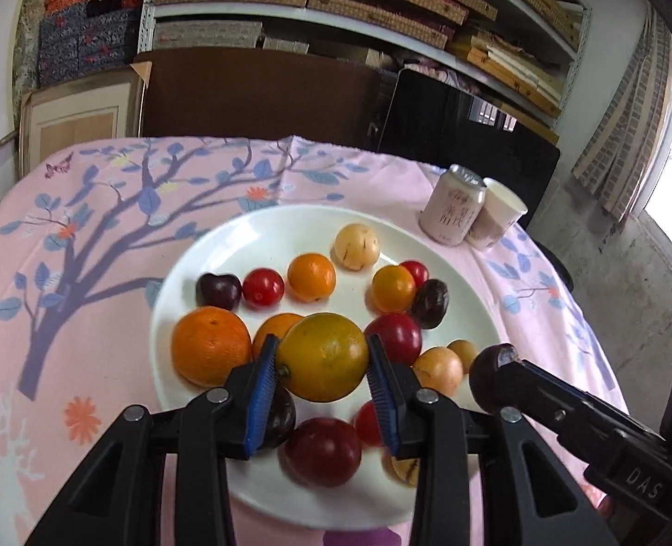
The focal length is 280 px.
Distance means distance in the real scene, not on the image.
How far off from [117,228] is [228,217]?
0.388 ft

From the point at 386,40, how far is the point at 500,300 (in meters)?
0.989

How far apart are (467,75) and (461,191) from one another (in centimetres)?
108.3

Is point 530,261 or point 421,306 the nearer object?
point 421,306

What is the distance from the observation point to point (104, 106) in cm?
60.5

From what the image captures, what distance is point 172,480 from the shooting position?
0.344 feet

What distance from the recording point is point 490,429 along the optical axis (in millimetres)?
67

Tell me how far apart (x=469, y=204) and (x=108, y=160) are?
19.21 inches

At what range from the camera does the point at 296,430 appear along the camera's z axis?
0.121m

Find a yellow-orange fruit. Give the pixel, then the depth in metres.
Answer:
(323, 355), 0.103 metres

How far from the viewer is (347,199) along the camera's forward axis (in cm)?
35.1

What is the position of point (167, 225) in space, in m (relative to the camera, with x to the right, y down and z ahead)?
(-0.163, -0.047, 0.239)

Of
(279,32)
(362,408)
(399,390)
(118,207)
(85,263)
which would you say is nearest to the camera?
(399,390)

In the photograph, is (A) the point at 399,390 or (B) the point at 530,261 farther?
(B) the point at 530,261

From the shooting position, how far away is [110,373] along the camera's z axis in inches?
5.30

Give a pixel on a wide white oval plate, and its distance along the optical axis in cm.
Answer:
[178, 287], 16.5 cm

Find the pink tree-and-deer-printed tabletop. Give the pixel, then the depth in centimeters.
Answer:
(93,227), 20.8 centimeters

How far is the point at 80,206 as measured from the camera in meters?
0.221

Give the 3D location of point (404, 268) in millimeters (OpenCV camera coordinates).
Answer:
(56, -4, 226)

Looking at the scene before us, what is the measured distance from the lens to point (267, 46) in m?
0.738

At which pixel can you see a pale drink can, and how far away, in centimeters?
(453, 211), 31.5 centimeters

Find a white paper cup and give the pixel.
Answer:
(497, 221)
